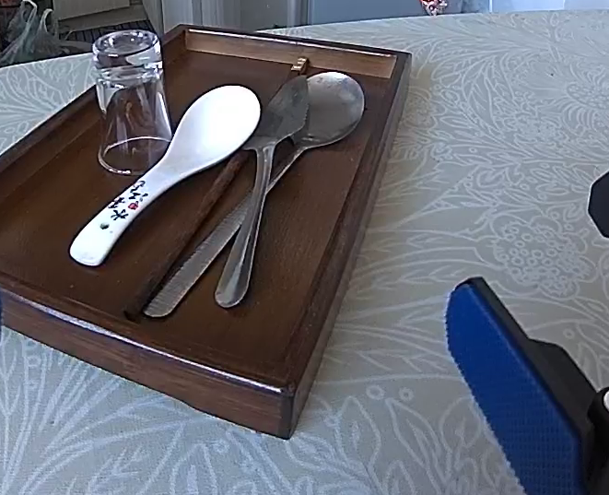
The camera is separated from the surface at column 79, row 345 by 19 centimeters.
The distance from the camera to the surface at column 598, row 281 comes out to 24 centimeters.
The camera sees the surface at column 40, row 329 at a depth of 19 centimeters.
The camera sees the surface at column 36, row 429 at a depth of 18 centimeters.
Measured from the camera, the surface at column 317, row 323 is 19 centimeters away.
